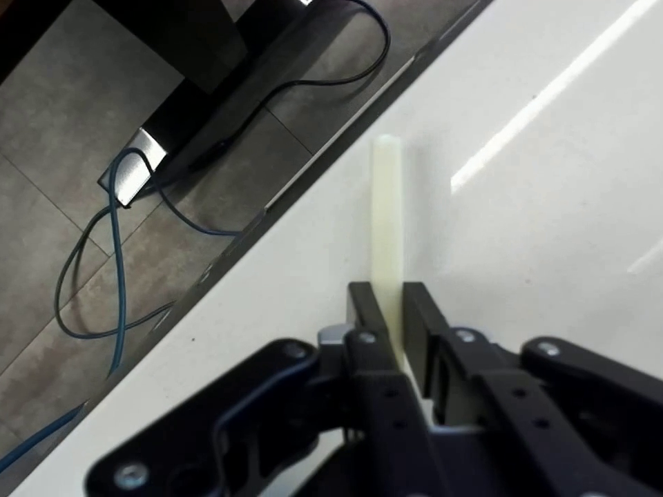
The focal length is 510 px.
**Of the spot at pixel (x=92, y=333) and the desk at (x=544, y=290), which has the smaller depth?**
desk at (x=544, y=290)

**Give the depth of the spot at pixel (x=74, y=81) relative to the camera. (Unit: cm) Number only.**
101.5

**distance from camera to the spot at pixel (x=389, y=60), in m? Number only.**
1.037

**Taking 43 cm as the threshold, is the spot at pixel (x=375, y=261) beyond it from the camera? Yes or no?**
No.

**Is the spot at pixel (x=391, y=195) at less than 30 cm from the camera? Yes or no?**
Yes.

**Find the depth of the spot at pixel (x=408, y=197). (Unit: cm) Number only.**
19.3

